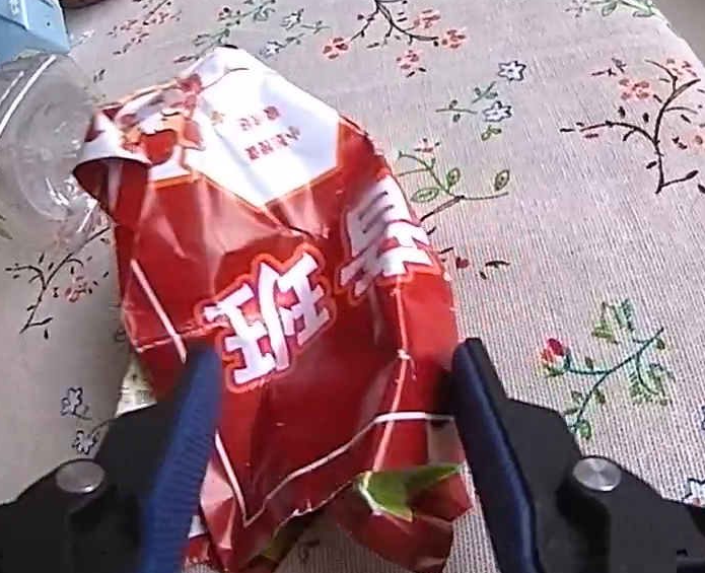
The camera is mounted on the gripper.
Is the point at x=451, y=122 nearer to the point the photo was taken from than the point at x=551, y=191? Yes or no?
no
Depth-wise, the point at x=659, y=478 or the point at x=86, y=261: which comes first?
the point at x=659, y=478
distance from camera to the point at x=501, y=15, in cm? A rough figure will do. Write numbers in words.
twenty centimetres
depth of the point at x=384, y=548
(Unit: cm) A rough figure will do. Write numbers in words.
eleven centimetres
